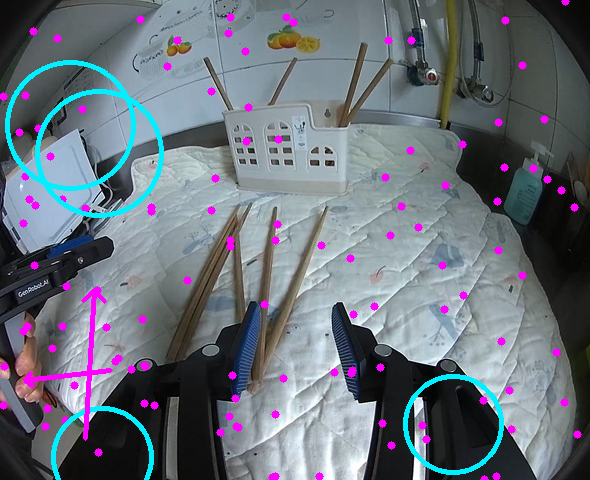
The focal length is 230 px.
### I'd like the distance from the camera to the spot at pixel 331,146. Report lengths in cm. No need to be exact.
29cm

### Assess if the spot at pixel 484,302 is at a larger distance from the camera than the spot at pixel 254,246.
no

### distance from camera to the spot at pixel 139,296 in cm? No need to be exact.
22cm

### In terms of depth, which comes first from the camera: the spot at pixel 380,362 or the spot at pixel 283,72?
the spot at pixel 380,362

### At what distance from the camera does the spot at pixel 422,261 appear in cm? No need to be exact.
22cm

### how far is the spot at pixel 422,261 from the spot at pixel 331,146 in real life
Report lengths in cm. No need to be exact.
19cm

